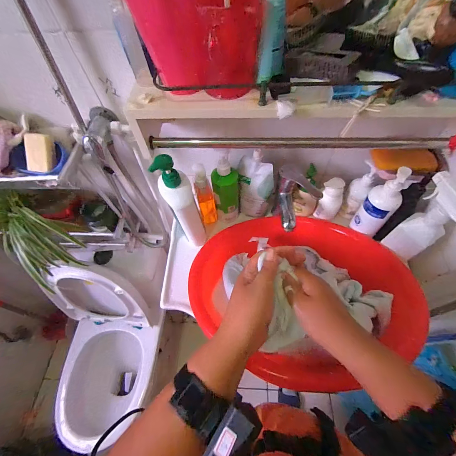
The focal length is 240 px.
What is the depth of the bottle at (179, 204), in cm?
52.0
